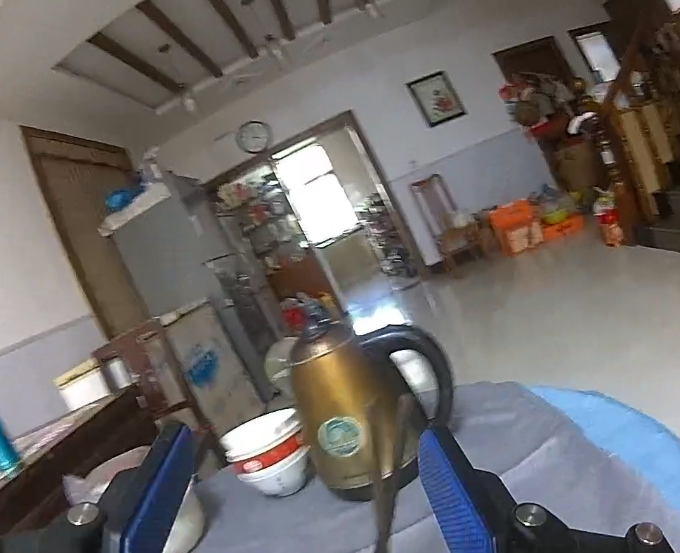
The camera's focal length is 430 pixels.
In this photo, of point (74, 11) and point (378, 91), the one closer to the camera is point (74, 11).
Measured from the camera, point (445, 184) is 451 cm away.
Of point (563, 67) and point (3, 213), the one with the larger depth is point (563, 67).
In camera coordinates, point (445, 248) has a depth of 441 cm.
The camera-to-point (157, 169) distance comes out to 291 cm.
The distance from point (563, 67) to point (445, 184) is 222 cm.
